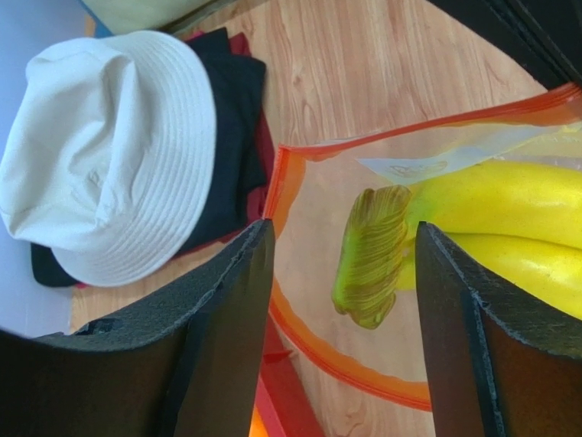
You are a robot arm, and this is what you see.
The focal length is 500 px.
<question>how far is the hand from the pale hat seen at [110, 148] at the finger tips
(Unit: centimetres) Format: JSON</question>
<answer>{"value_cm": 38.8}</answer>
